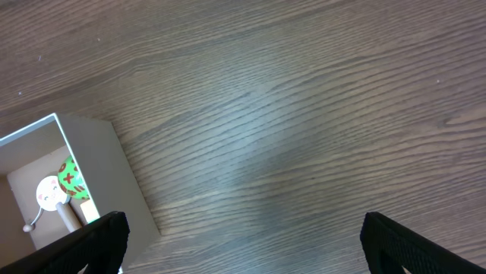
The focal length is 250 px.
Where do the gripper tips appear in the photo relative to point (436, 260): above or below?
In the photo, the gripper tips are above point (436, 260).
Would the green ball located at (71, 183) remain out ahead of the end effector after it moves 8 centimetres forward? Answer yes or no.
Yes.
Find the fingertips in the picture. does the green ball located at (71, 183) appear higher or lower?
The green ball located at (71, 183) is higher in the picture.
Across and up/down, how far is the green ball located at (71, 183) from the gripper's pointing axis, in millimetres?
It's 208 millimetres to the left and 105 millimetres down in the gripper's frame.
